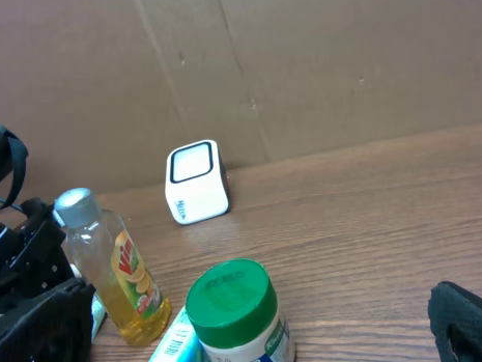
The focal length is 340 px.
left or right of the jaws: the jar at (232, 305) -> left
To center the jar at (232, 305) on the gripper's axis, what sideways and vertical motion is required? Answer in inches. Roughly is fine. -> Move the gripper 1 in to the left and 4 in down.
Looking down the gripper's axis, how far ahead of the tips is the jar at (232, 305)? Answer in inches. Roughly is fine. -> 4 in from the fingertips.
